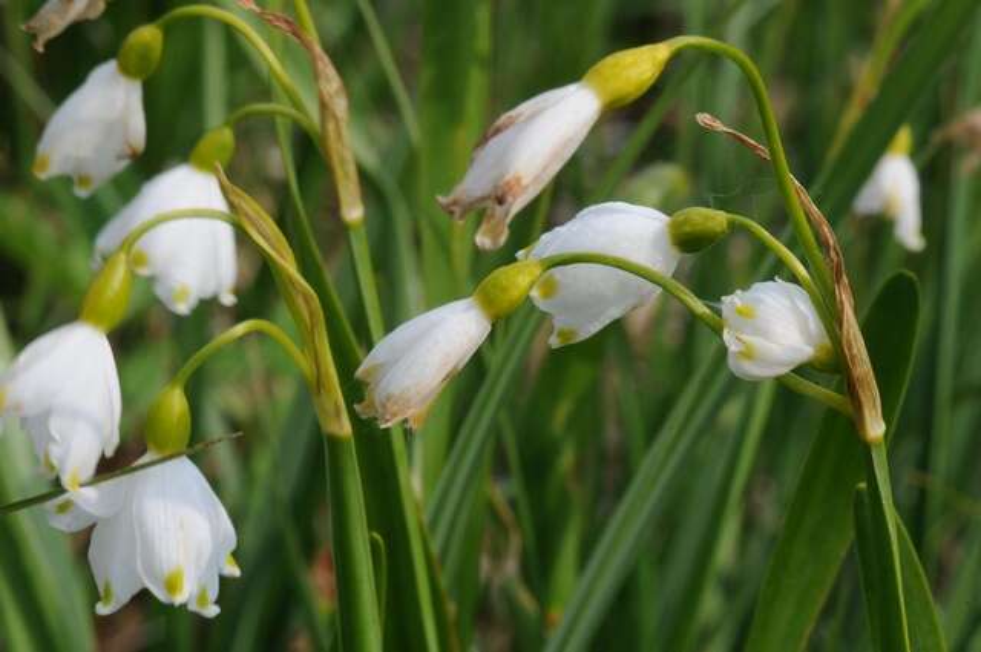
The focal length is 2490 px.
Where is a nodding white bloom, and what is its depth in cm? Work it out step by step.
Pixel: (155, 536)
Endpoints: (54, 502), (239, 571)
Size in pixels = √((239 − 54)² + (571 − 502)²) = 197 px
Real size ≈ 2.0 cm
Distance from the camera = focal length × real size ÷ size in pixels = 2490 × 2.0 ÷ 197 = 25.3 cm
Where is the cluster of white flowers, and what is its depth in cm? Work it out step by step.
Pixel: (78, 355)
Endpoints: (101, 5), (134, 594)
Size in pixels = √((134 − 101)² + (594 − 5)²) = 590 px
Real size ≈ 5.8 cm
Distance from the camera = focal length × real size ÷ size in pixels = 2490 × 5.8 ÷ 590 = 24.5 cm
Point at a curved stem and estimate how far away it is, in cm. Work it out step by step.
Pixel: (696, 312)
Endpoints: (558, 253), (849, 407)
Size in pixels = √((849 − 558)² + (407 − 253)²) = 329 px
Real size ≈ 3.1 cm
Distance from the camera = focal length × real size ÷ size in pixels = 2490 × 3.1 ÷ 329 = 23.5 cm
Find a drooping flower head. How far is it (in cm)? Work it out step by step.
Pixel: (543, 140)
Endpoints: (454, 217), (662, 45)
Size in pixels = √((662 − 454)² + (217 − 45)²) = 270 px
Real size ≈ 2.6 cm
Distance from the camera = focal length × real size ÷ size in pixels = 2490 × 2.6 ÷ 270 = 24.0 cm
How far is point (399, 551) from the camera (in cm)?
27.0
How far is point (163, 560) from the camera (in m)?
0.243
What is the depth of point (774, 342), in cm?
23.0
